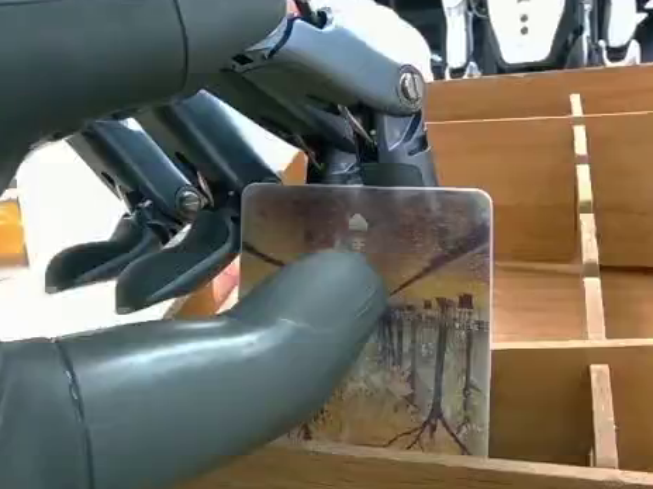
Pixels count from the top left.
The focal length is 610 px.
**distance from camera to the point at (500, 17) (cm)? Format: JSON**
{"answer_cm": 199.6}

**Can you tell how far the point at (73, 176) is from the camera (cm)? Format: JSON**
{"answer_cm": 64.5}

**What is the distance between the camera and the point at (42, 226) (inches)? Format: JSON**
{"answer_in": 24.1}

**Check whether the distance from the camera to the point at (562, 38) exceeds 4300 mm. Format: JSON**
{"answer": false}

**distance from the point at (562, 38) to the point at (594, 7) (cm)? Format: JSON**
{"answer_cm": 14.0}

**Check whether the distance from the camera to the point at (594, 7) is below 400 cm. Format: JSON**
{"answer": true}

